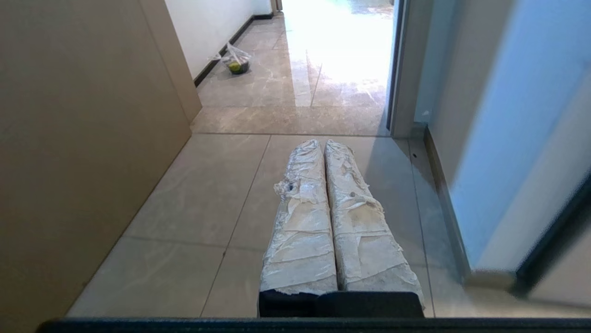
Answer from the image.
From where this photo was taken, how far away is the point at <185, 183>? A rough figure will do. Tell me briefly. 121 centimetres.
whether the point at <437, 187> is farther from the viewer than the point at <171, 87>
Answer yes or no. no
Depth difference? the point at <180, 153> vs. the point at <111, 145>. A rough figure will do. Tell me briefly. Around 38 centimetres, I think.
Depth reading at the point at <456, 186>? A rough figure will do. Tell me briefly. 89 centimetres from the camera.
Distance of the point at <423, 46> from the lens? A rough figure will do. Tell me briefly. 103 centimetres.
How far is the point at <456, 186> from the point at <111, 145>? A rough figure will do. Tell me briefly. 110 centimetres or so.
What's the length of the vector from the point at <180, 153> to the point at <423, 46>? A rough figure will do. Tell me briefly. Around 109 centimetres, point to point.
